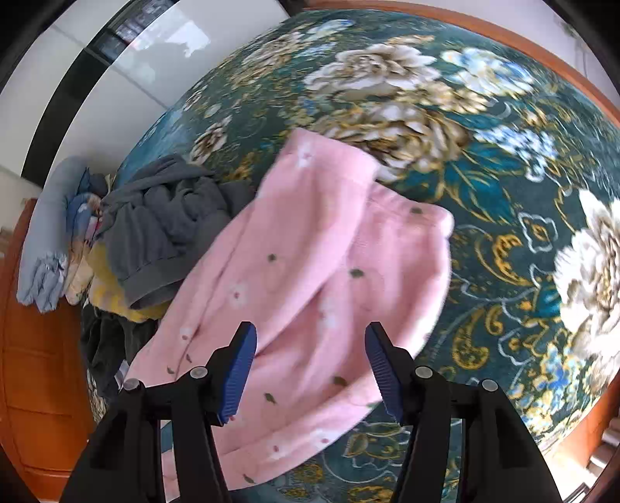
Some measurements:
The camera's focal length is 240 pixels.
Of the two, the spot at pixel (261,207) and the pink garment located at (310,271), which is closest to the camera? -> The pink garment located at (310,271)
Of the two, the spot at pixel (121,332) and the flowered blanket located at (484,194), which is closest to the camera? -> The flowered blanket located at (484,194)
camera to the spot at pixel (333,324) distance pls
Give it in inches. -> 9 in
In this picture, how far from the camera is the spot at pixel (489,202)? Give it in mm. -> 200 mm
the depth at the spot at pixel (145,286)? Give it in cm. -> 29 cm
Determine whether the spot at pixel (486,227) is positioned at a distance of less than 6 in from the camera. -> No
